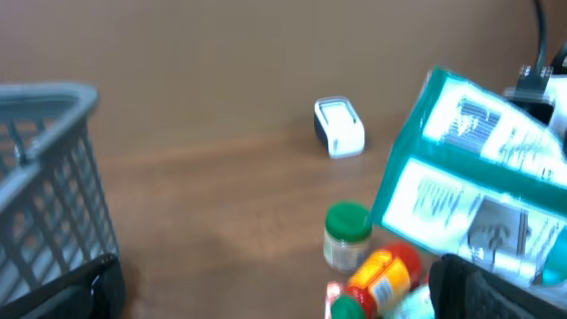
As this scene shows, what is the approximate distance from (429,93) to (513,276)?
5.58 inches

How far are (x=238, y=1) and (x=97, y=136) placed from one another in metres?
0.444

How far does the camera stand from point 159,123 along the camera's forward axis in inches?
30.19

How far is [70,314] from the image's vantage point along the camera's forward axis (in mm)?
74

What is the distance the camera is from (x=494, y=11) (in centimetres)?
80.4

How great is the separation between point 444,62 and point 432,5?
6.31 inches

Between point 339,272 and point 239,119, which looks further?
point 239,119

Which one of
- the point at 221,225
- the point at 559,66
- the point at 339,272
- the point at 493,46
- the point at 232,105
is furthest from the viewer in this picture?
the point at 493,46

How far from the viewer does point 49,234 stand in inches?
11.23

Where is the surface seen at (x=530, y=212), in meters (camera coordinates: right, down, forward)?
(0.166, 0.036, 0.218)

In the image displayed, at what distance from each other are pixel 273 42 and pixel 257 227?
0.410 metres

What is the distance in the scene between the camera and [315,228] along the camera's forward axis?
0.562m

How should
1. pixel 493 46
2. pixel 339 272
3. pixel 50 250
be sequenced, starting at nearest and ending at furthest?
pixel 50 250, pixel 339 272, pixel 493 46

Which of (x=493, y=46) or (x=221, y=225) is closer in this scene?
(x=221, y=225)

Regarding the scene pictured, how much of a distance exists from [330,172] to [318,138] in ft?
0.451

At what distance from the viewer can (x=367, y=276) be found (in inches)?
15.46

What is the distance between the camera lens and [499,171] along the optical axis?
0.223m

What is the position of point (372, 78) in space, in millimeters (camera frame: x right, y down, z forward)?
(228, -207, 831)

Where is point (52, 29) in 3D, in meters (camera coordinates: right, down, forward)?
(-0.445, -0.251, 0.616)

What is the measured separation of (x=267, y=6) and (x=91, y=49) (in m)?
0.369

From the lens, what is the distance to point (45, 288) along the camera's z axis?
7.0 cm

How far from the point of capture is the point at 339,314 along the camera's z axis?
1.199ft

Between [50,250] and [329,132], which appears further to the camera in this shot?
[329,132]
